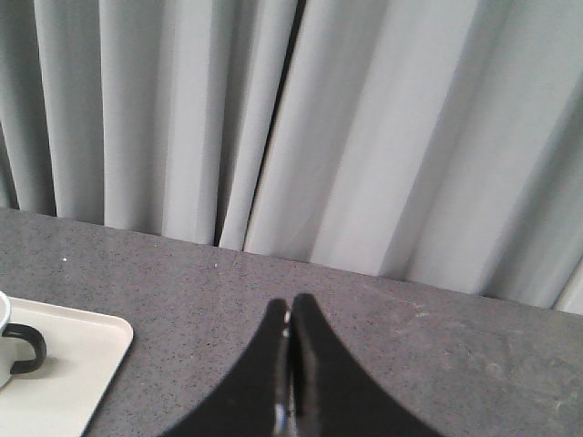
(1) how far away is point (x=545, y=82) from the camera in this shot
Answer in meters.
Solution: 0.608 meters
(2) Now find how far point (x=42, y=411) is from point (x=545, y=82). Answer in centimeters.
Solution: 72.3 centimeters
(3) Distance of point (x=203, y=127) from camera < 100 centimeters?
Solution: yes
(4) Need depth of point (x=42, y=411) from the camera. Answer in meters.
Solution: 0.468 meters
